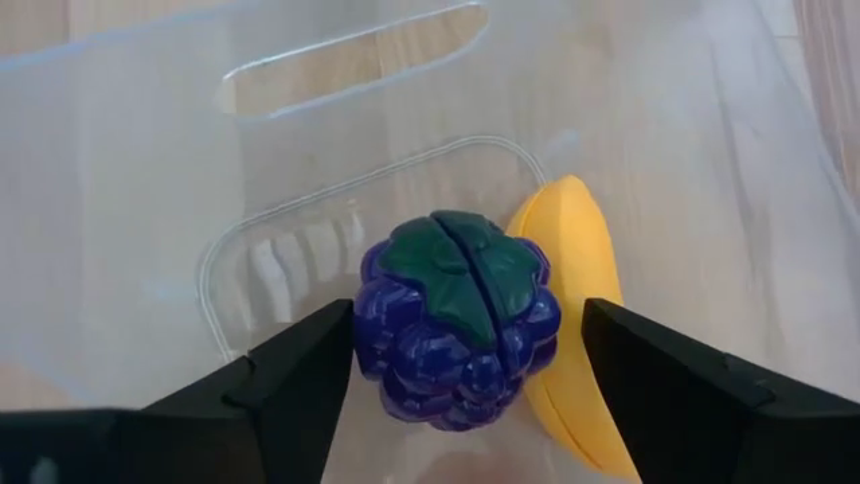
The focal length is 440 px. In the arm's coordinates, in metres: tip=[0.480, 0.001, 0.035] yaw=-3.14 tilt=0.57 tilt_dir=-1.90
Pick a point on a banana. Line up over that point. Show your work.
Banana: pixel (559, 221)
Where the gripper would land: (473, 322)
Error right in the image ≈ 0.025 m
Error up in the image ≈ 0.027 m
Image right, in the arm's axes = (cos(yaw), sin(yaw)) = (cos(-3.14), sin(-3.14)) = (-1.000, -0.002)
Image up, in the arm's axes = (-sin(yaw), cos(yaw)) = (0.002, -1.000)
Move = error right × image right + error up × image up = 0.025 × (-1.000, -0.002) + 0.027 × (0.002, -1.000) = (-0.025, -0.027) m
Goal = tip + move = (0.480, 0.001) + (-0.025, -0.027) = (0.455, -0.026) m
Distance to move = √((-0.025)² + (-0.027)²) = 0.037 m
Lined up before the move (within 0.02 m)? 0.037 ≥ 0.02, so no
